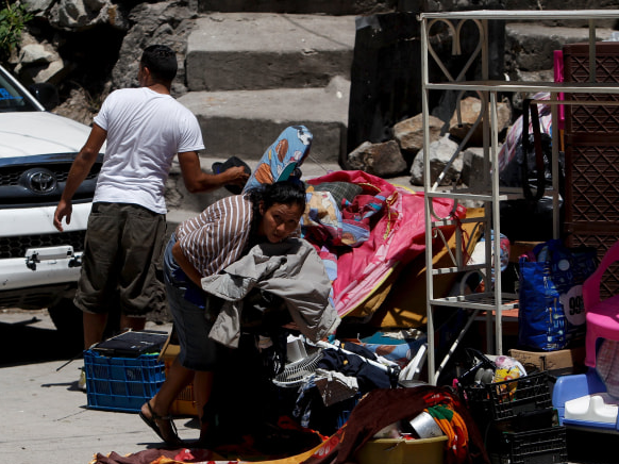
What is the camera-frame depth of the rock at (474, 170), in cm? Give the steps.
Opposite edges: (476, 147), (476, 193)
Actual span parallel to the image plane ≈ 33.8 cm
Span in pixels = 193 − 147 = 46 px
Focal length ≈ 2370 px
Depth = focal length × actual span / span in pixels = 2370 × 33.8 / 46 = 1741.4 cm
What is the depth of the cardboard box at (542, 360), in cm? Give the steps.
Opposite edges: (508, 355), (585, 353)
Actual span parallel to the image plane ≈ 38.2 cm
Span in pixels = √((585 − 508)² + (355 − 353)²) = 77 px
Depth = focal length × actual span / span in pixels = 2370 × 38.2 / 77 = 1175.8 cm
